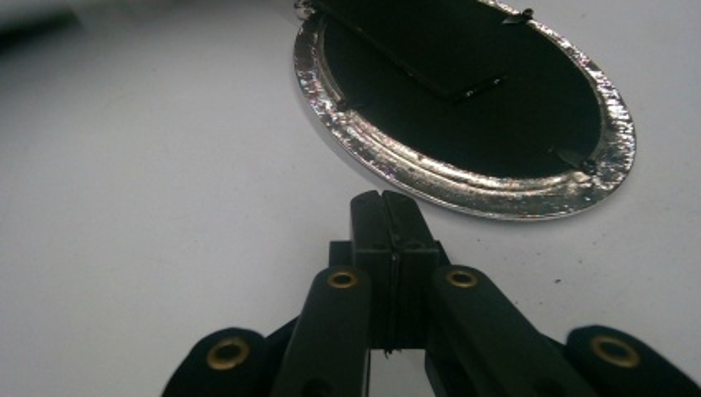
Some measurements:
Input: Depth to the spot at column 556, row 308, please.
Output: Maybe 11.0 cm.
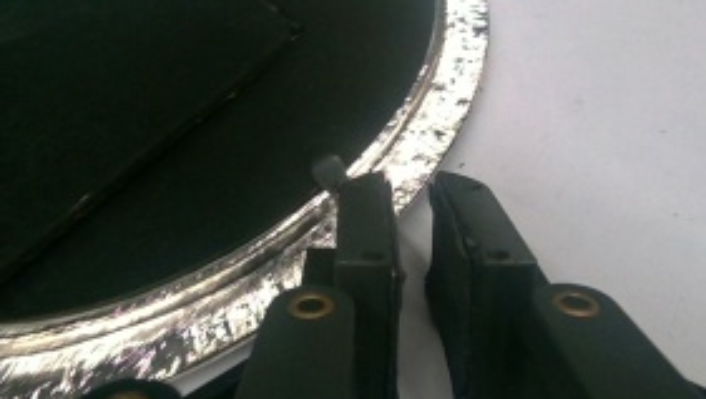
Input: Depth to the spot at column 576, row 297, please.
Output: Maybe 7.0 cm.
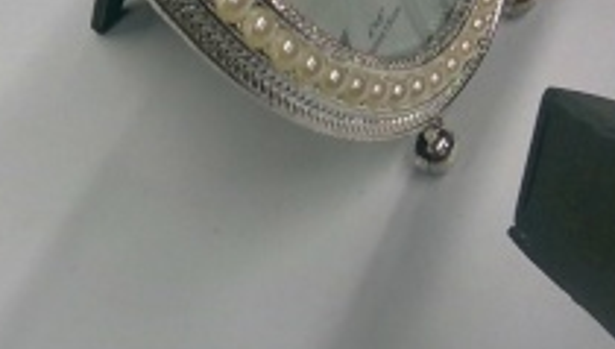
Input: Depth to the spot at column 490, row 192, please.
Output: Maybe 17.0 cm.
